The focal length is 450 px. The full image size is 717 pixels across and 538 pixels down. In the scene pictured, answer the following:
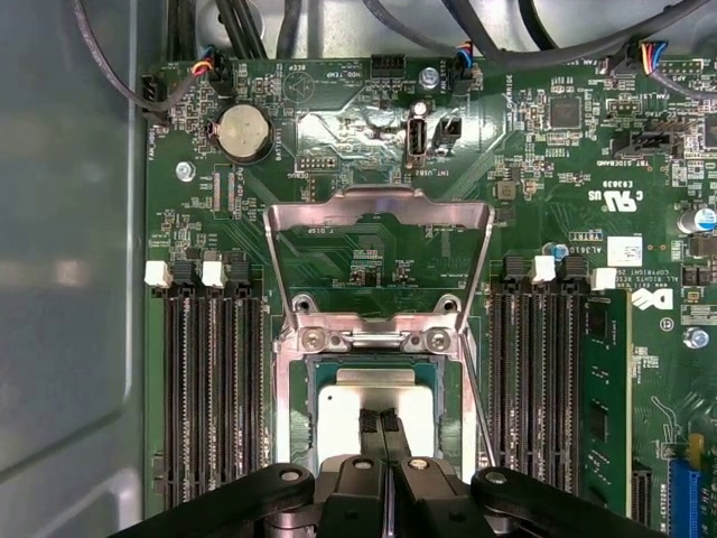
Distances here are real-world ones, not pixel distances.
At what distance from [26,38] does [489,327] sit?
0.172 m

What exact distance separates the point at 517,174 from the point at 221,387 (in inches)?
5.55

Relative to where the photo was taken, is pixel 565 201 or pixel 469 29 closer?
pixel 469 29

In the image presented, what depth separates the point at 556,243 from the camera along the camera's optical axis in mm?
169

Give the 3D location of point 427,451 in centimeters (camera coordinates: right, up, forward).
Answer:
(2.6, -6.4, 16.3)

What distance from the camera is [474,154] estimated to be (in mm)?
172

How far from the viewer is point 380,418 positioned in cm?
15.5

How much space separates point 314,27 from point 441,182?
89 mm

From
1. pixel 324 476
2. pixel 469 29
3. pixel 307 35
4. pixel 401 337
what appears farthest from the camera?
pixel 307 35

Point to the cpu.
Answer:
(337, 407)

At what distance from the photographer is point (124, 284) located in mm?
167

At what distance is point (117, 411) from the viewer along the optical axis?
0.527 ft

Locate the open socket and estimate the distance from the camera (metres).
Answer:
(376,424), 0.149 metres

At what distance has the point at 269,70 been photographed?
0.174m

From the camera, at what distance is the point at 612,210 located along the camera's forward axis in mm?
170

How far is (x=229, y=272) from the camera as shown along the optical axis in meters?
0.164

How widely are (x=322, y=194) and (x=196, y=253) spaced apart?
0.180 feet

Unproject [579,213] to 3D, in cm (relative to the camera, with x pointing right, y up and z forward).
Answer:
(8.6, 2.5, 17.0)

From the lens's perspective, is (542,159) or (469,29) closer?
(469,29)
